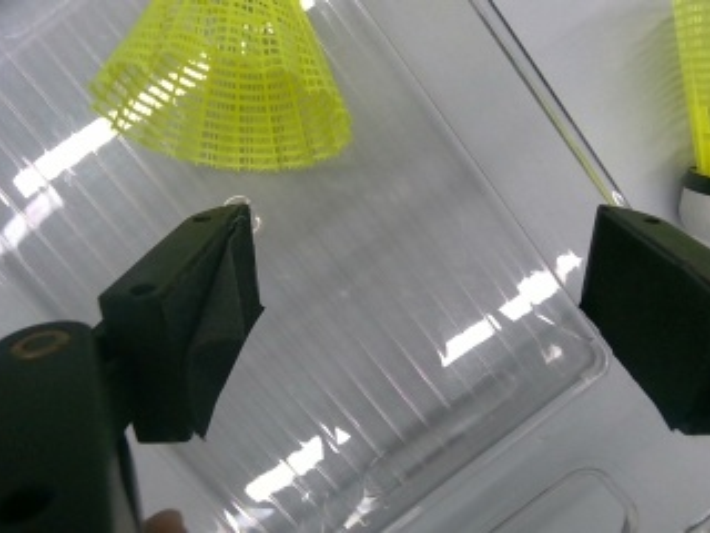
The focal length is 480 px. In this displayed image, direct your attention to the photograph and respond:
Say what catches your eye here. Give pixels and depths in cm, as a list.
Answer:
- box floor [396, 267]: 17.3 cm

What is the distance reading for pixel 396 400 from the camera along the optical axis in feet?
0.59

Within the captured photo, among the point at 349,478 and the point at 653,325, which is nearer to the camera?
the point at 653,325

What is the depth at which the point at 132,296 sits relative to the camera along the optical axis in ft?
0.24

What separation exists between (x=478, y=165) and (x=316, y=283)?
7.1 cm

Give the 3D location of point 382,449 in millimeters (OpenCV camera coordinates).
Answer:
(11, 69, 181)

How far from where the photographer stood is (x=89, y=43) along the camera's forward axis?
6.48 inches

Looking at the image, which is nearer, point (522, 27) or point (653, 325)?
point (653, 325)

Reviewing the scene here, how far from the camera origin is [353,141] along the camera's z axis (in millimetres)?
168

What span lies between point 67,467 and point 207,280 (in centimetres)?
4.1

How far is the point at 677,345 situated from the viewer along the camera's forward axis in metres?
0.07

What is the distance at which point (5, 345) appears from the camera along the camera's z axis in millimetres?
73

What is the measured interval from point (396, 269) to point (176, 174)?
82 mm

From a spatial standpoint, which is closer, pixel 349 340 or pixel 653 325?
pixel 653 325

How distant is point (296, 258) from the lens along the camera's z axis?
173 millimetres

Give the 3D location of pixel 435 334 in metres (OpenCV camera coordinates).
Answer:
(0.030, 0.025, 0.176)

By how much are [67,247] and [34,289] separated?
1.9 cm

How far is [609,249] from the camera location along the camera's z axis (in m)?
0.10
